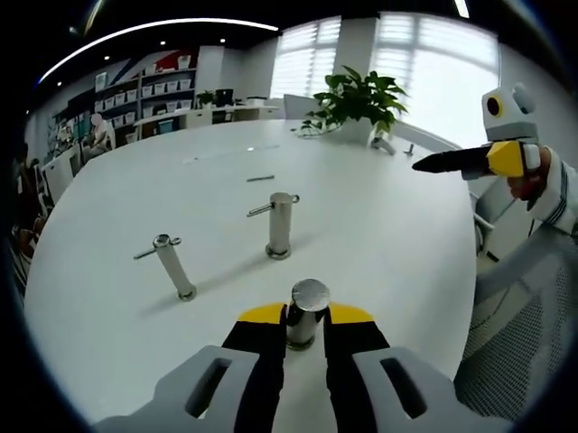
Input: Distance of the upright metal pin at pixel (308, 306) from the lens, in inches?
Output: roughly 3.4 in
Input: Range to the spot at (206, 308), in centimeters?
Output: roughly 13.2 cm
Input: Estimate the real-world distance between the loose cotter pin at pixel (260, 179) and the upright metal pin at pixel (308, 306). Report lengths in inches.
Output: roughly 11.3 in
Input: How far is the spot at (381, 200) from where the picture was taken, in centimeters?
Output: roughly 33.4 cm
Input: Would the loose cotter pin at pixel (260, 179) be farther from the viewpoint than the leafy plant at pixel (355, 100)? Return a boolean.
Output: false
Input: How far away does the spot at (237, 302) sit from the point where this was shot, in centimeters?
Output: roughly 14.3 cm
